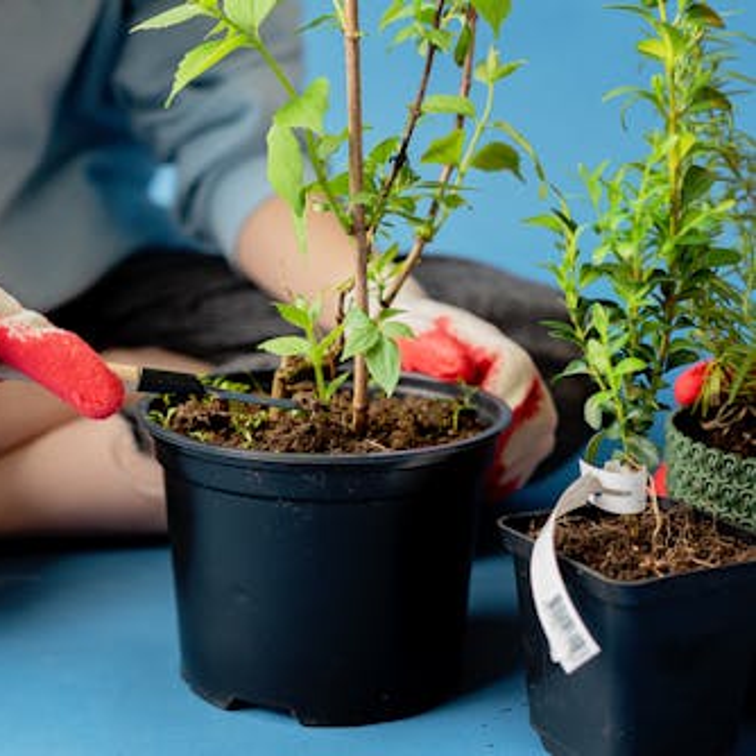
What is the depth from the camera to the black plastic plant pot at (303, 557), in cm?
134.8
